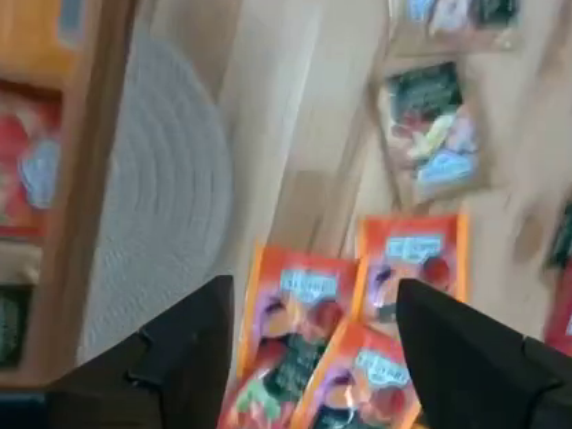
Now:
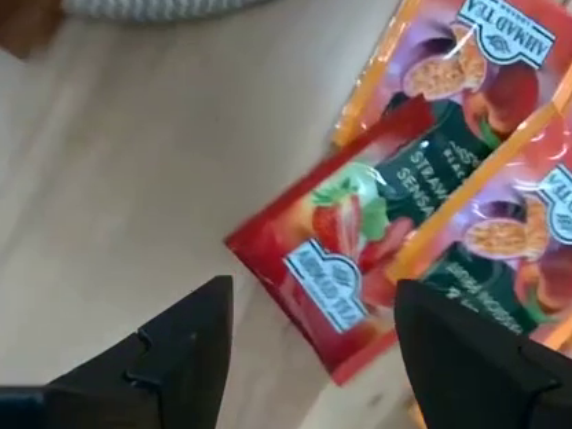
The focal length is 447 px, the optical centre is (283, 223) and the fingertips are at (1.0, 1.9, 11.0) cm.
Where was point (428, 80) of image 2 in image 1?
[275, 326]
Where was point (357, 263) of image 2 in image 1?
out of view
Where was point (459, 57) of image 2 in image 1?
[287, 309]
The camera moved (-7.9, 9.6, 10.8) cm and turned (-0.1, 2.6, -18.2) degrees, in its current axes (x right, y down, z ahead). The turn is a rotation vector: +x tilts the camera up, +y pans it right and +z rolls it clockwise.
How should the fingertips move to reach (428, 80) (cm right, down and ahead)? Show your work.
Match in image 1: (275, 326)
Lens distortion: small
Corrected for the turn = (275, 326) rotated by (0.1, -2.6, 18.2) degrees = (223, 315)
Shift in y = 315 - 80 = 235 px
Pixels from centre = 315 - 223 = 92 px
Depth = (focal length * move down - pixels from centre * move ahead) / shift = (447 * 9.6 - 92 * 10.8) / 235 = (4291.2 - 993.6) / 235 = 3297.6 / 235 = 14.0 cm
Right of the camera = (x - centre x) * depth / focal length = (428 - 283) * 14.0 / 447 = 4.5 cm
Down from the camera = (y - centre y) * depth / focal length = (80 - 223) * 14.0 / 447 = -4.5 cm
Offset = (right, down, depth) - fingertips = (4.5, -4.5, 14.0) - (1.0, 1.9, 11.0) = (3.5, -6.4, 3.0) cm
Between the fingers? no
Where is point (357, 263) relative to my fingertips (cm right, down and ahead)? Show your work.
Match in image 1: out of view, so can't triangulate
Estimated depth: about 14.4 cm
Right of the camera = (x - centre x) * depth / focal length = (357 - 283) * 14.4 / 447 = 2.4 cm
Down from the camera = (y - centre y) * depth / focal length = (263 - 223) * 14.4 / 447 = 1.3 cm
Offset = (right, down, depth) - fingertips = (2.4, 1.3, 14.4) - (1.0, 1.9, 11.0) = (1.4, -0.6, 3.4) cm
Between the fingers? no
